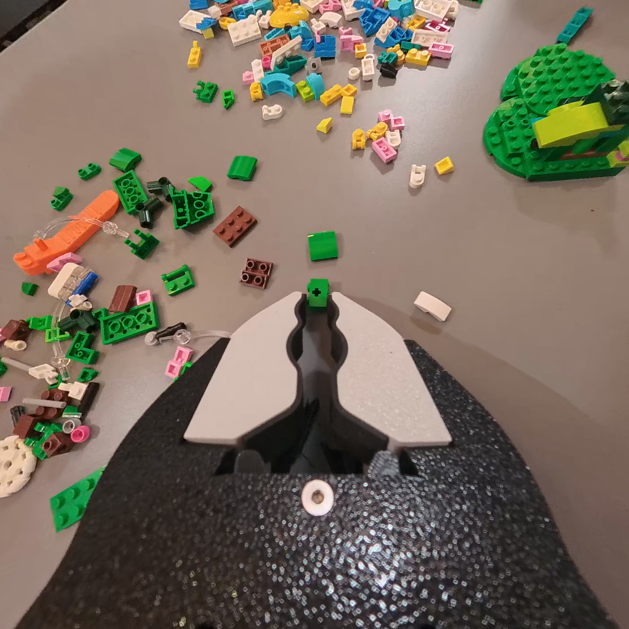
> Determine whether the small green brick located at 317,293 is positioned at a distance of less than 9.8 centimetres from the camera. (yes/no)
No.
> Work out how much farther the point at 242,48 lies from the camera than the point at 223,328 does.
6.4 centimetres.
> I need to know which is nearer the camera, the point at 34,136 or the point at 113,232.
The point at 113,232.
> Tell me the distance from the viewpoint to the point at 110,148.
19.9 centimetres.
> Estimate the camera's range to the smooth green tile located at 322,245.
15.2 centimetres.
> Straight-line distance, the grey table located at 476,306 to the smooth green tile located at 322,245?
8.9 centimetres.
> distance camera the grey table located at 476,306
13.8 centimetres.
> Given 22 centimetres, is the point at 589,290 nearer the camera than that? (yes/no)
Yes.
